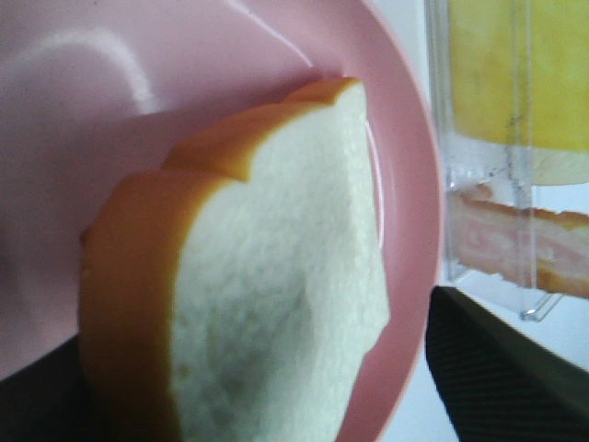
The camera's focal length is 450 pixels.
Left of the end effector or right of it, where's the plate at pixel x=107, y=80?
left
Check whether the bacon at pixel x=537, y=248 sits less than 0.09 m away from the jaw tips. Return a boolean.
False
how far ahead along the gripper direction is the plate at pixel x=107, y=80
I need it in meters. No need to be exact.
0.03
